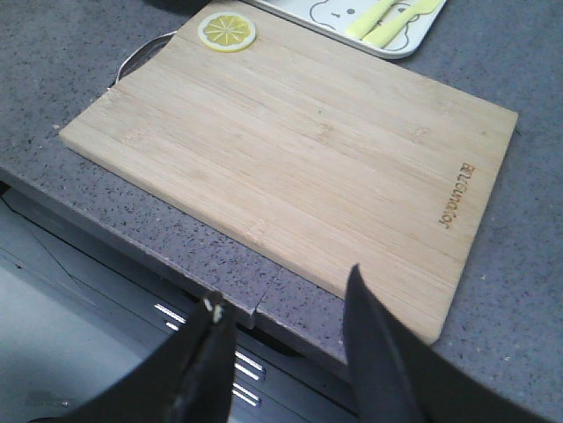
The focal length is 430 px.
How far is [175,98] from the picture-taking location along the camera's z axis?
0.388 meters

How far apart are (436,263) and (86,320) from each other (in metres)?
0.942

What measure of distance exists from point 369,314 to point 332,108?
318 millimetres

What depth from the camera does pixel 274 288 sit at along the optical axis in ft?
1.037

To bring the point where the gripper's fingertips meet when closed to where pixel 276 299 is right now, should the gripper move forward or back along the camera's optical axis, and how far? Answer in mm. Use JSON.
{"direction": "forward", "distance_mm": 195}

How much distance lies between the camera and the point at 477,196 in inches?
13.72

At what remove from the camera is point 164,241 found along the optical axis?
12.97 inches

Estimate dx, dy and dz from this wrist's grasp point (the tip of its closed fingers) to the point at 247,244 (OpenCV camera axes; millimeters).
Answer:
(-27, 1, 211)

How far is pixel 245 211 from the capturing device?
0.331m

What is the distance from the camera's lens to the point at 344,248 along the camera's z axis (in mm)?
318

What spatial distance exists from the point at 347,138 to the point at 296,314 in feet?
0.515

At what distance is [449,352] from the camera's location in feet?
0.976

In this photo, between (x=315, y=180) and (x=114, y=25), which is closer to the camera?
(x=315, y=180)

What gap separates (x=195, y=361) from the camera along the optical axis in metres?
0.079

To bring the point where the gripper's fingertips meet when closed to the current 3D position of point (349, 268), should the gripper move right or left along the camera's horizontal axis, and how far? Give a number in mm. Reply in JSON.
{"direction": "right", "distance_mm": 48}

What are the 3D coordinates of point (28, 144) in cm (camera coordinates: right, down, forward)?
(-21.1, -4.8, 36.9)

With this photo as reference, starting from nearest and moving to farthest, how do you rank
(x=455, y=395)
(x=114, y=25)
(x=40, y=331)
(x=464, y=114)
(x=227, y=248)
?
(x=455, y=395)
(x=227, y=248)
(x=464, y=114)
(x=114, y=25)
(x=40, y=331)

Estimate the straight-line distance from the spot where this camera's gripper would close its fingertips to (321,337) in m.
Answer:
0.195

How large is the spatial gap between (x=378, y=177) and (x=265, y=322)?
14.6 cm

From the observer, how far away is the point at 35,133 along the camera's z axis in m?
0.375

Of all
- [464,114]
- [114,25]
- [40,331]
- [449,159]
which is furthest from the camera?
[40,331]

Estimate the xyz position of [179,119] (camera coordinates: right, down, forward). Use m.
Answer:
(-0.086, -0.071, 0.376)

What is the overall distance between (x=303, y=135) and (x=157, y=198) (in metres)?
0.134

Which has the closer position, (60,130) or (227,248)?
(227,248)

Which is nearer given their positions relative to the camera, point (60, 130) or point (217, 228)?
point (217, 228)

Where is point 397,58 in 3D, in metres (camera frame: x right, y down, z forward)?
(0.123, -0.148, 0.454)

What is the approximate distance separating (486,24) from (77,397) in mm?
1019
